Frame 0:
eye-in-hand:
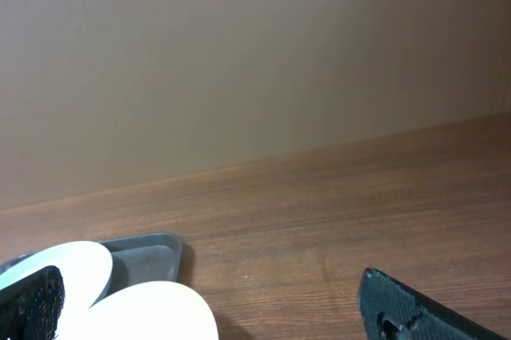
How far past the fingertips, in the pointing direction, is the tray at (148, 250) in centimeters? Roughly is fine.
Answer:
27 centimetres.
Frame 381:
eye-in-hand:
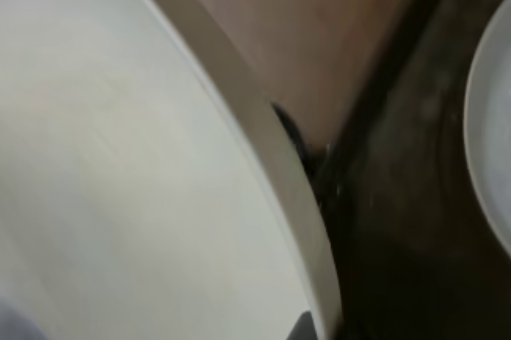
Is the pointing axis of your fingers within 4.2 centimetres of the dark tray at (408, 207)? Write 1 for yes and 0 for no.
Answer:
0
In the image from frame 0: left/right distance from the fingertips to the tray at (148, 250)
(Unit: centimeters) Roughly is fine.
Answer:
9 centimetres left.
